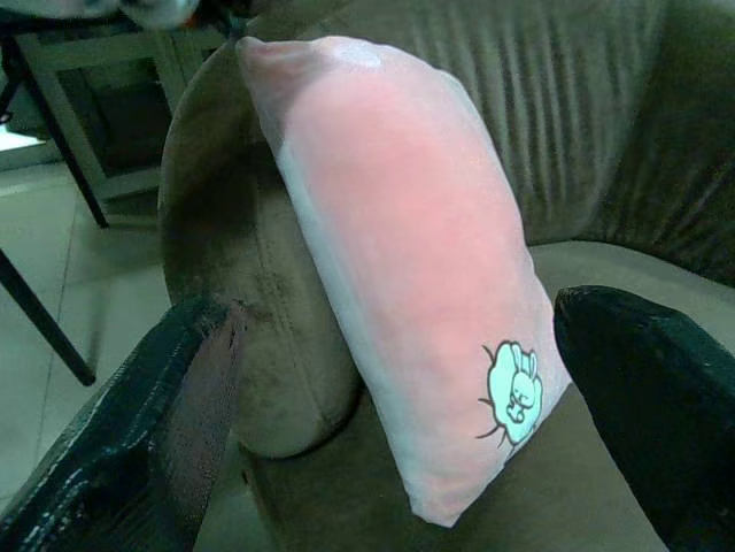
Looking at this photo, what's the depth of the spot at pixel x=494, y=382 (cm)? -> 33.9cm or so.
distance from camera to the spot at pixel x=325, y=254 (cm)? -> I'd estimate 34.6cm.
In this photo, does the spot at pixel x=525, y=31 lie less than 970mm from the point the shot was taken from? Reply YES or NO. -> YES.
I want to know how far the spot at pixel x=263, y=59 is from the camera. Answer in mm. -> About 347mm from the camera.
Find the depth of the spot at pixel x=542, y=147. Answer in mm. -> I'd estimate 603mm.
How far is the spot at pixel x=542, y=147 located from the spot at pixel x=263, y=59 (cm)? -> That's roughly 39.6cm.
